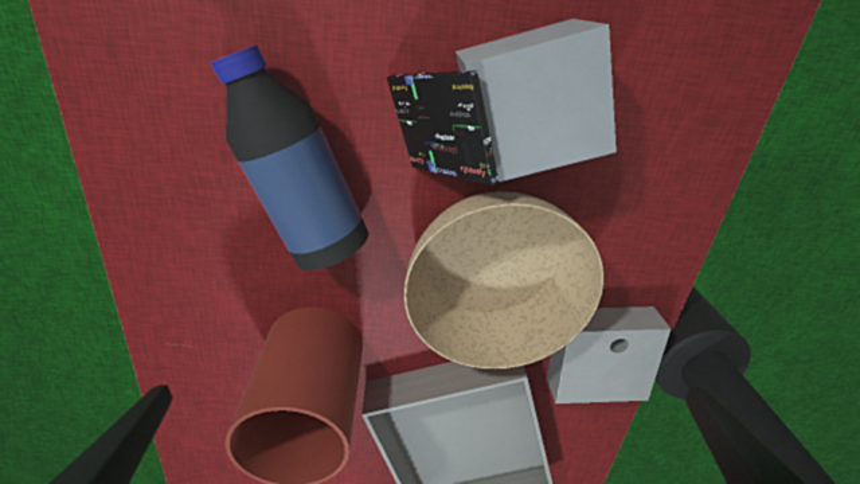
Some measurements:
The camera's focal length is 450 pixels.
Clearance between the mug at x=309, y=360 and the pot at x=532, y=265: 6.9 cm
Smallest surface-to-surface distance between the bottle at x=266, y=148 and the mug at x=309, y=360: 6.9 cm
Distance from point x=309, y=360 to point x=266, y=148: 16.6 cm
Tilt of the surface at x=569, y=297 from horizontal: 73°
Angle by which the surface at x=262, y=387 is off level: 90°
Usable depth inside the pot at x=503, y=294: 5.5 cm
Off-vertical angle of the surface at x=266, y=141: 82°
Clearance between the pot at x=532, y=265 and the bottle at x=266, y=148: 3.5 cm
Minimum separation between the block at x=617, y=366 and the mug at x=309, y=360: 18.2 cm
